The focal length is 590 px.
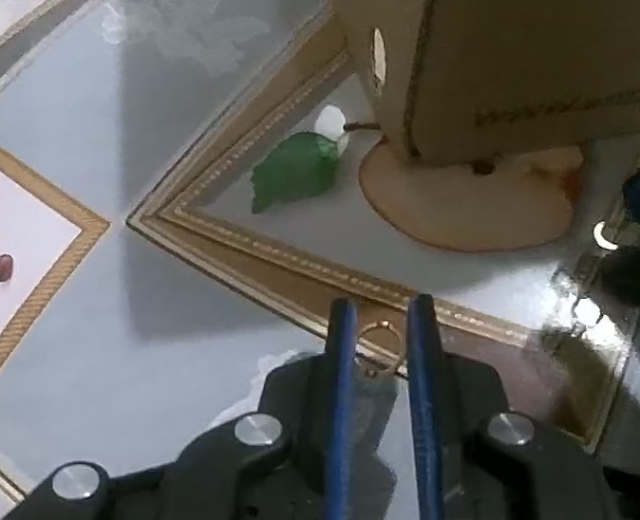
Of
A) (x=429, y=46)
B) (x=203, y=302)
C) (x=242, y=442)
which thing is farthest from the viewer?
(x=203, y=302)

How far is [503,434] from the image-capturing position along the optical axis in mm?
79

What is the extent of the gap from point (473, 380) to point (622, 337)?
0.07m

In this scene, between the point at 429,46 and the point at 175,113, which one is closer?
the point at 429,46

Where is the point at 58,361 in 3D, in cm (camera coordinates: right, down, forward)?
(-6.7, 2.7, 13.7)

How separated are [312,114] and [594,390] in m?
0.11

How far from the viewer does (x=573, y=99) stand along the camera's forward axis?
0.14m

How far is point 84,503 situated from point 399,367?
8.7cm

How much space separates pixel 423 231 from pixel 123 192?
0.09 metres

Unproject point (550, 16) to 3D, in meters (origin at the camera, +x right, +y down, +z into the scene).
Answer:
(0.051, -0.053, 0.114)

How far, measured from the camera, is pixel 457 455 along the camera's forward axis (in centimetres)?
8.0

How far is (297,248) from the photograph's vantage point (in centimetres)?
15.3

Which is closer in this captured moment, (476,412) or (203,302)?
(476,412)

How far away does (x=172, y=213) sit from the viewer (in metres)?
0.16

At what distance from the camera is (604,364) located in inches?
5.45

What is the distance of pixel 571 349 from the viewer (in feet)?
0.46

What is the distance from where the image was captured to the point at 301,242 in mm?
154

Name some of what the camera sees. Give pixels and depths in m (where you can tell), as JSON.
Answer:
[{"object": "thin gold ring", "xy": [377, 335]}, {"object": "glossy fruit-print tabletop", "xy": [220, 34], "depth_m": 0.188}]
